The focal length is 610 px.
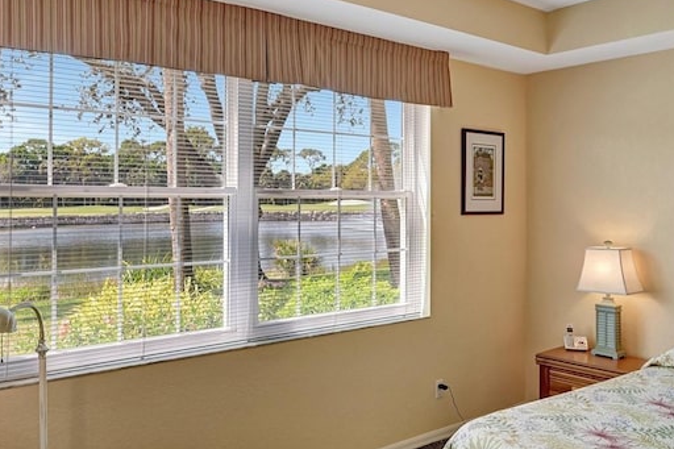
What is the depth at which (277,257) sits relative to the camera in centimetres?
301

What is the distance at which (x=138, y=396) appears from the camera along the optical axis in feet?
8.23

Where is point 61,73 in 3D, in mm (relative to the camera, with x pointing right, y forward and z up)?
(-1090, 2336, 598)

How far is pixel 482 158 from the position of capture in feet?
12.9

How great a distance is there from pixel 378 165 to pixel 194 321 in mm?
1380

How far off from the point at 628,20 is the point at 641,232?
48.4 inches

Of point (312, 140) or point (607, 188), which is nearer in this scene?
point (312, 140)

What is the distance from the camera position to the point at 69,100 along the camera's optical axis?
7.74 feet

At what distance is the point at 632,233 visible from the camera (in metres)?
3.72

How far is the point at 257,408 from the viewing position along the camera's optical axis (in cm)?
288

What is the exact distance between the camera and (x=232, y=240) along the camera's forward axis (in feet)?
9.31

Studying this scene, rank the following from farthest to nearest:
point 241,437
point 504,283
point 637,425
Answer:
point 504,283 > point 241,437 > point 637,425

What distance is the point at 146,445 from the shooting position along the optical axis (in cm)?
254

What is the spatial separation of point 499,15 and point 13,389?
2.93m

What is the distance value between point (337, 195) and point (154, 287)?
1106mm

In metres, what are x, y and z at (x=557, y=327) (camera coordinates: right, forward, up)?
(1.44, 4.08, -0.67)

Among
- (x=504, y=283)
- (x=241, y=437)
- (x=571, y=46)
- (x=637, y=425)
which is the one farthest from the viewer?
(x=504, y=283)

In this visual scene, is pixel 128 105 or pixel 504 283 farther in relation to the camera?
pixel 504 283

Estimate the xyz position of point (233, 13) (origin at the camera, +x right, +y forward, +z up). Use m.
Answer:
(-0.46, 2.67, 0.94)

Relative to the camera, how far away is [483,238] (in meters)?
3.96

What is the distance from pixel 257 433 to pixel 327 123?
159 centimetres

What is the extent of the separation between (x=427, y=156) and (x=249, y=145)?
1.22m

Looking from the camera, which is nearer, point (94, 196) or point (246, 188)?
point (94, 196)
